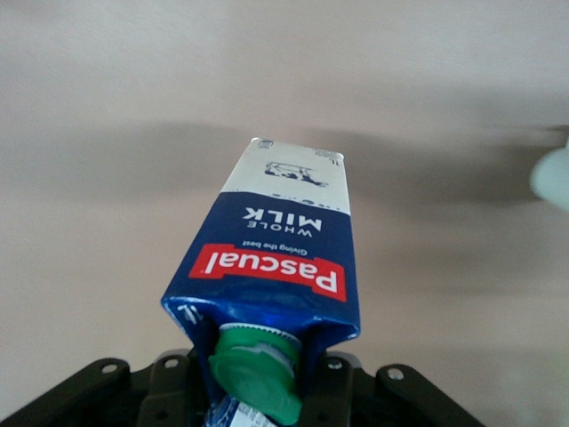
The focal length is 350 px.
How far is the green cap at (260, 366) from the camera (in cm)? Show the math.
True size ≈ 2.9 cm
Edges: (218, 343), (295, 385)
Size in the image = sqrt((295 - 218)^2 + (385 - 343)^2) = 88 px
Depth = focal length * true size / size in the image = 350 * 2.9 / 88 = 11.5 cm
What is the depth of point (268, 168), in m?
0.198
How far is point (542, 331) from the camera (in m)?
0.587
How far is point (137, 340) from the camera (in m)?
0.578
